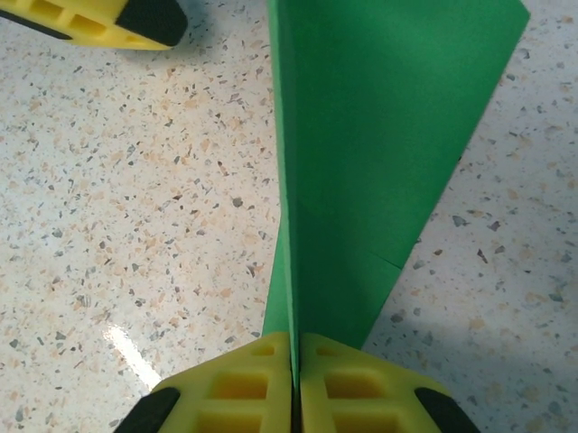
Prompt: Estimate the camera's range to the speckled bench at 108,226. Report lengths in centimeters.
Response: 12.8

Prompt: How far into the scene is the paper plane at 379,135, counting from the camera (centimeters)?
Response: 11.7

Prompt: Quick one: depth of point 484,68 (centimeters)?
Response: 11.8

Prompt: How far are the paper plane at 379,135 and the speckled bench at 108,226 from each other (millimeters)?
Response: 101

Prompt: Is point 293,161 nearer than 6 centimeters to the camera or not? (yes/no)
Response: no

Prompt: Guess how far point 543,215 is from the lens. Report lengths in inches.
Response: 4.0

